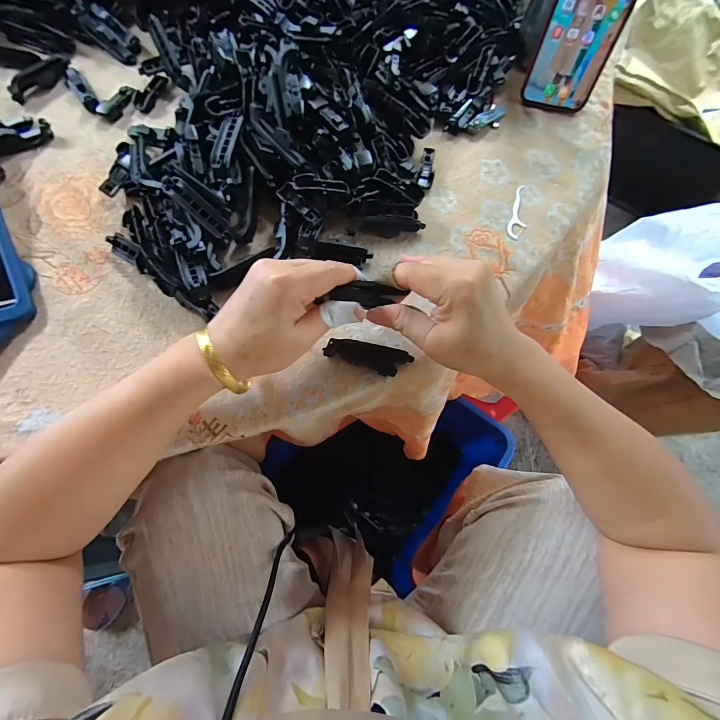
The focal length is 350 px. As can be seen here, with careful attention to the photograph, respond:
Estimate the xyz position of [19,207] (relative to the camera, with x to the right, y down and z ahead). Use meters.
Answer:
(-0.333, -0.149, 0.345)

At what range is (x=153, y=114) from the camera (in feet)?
1.300

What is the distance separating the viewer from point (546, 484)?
36.3 centimetres

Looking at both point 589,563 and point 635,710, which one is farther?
point 589,563

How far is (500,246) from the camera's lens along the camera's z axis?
0.350m

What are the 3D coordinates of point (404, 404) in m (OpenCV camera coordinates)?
(0.054, 0.053, 0.426)

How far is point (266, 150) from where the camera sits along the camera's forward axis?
32.0 centimetres

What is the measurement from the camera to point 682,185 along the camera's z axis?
51.83 inches

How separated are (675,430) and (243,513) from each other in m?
1.032

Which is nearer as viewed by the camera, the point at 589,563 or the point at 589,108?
the point at 589,563

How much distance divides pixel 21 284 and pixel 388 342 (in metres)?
0.326

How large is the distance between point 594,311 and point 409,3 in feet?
2.340

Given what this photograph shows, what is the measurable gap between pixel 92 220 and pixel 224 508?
304 mm

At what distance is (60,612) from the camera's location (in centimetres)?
22.3

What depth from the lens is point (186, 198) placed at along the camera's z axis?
1.028 ft

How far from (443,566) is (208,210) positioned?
45.6 centimetres

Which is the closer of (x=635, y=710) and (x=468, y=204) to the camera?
(x=635, y=710)

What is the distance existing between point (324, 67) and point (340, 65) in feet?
0.061

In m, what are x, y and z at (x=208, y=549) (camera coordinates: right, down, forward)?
(-0.130, 0.162, 0.301)

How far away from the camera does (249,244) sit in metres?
0.339

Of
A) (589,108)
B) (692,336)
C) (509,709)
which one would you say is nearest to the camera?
(509,709)

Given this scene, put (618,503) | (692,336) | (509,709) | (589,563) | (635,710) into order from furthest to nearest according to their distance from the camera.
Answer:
(692,336), (589,563), (618,503), (509,709), (635,710)

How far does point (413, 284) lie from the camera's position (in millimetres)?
242
